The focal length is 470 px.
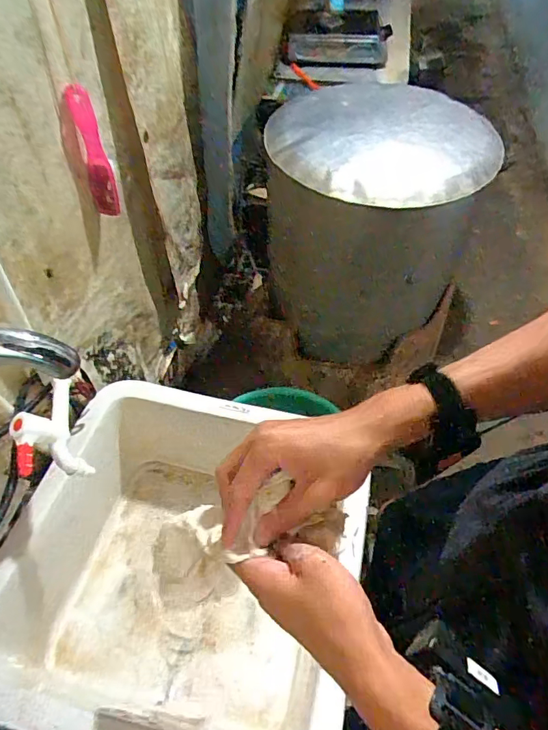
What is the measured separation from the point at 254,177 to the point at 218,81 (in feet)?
0.92

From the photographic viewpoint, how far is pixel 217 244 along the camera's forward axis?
4.874 feet

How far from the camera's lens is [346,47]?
64.19 inches

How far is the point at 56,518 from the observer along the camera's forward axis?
797 millimetres

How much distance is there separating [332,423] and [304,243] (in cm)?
62.1

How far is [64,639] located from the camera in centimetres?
69.2

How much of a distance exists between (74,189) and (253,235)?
93.2cm

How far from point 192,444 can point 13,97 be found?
1.953 feet

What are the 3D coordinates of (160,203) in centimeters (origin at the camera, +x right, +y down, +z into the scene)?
(-23.0, -32.8, 94.4)

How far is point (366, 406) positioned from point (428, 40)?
8.750 feet

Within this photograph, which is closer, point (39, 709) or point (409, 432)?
point (409, 432)

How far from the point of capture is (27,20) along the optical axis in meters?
0.53

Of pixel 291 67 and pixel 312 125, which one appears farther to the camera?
pixel 291 67

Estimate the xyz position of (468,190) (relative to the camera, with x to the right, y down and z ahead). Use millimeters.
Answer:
(327, -293, 782)

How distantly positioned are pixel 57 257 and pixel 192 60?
0.68 metres

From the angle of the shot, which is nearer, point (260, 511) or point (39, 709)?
point (260, 511)

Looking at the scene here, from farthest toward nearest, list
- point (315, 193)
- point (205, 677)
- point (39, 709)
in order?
point (315, 193) > point (205, 677) > point (39, 709)

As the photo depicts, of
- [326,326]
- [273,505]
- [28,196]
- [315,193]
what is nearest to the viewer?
[273,505]

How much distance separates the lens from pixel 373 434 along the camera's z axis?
34.8cm

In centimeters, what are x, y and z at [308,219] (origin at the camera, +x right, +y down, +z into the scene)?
(6.4, -26.9, 86.1)

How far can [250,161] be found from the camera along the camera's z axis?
4.567 feet

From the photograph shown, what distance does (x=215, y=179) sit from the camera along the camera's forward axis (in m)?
1.36

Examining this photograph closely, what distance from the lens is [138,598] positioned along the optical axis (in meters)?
0.73
